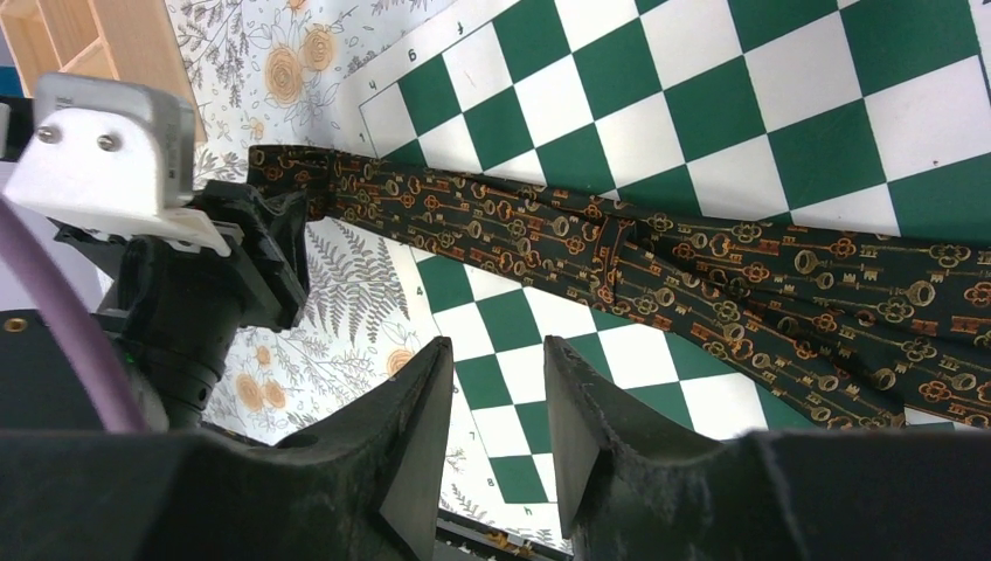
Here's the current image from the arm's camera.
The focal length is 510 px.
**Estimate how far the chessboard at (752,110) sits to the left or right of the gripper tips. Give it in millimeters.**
right: 115 millimeters

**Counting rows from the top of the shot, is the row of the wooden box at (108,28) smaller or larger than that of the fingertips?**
smaller

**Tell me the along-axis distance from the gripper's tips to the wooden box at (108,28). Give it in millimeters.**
roughly 303 millimeters

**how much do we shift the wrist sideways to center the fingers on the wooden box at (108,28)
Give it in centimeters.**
left: 29.1 centimeters

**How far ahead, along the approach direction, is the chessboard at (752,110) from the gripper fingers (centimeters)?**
roughly 12.7 centimeters

